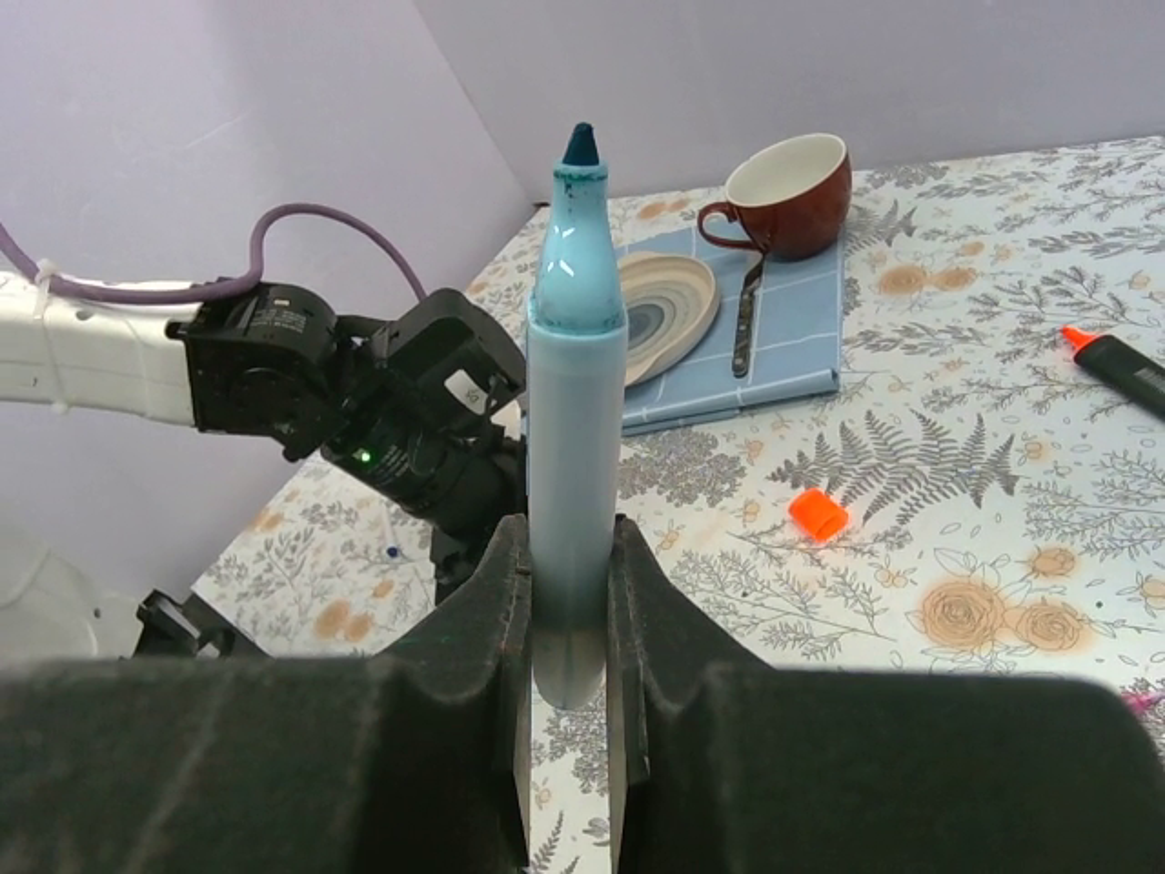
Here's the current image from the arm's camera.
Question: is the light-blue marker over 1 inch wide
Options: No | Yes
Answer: No

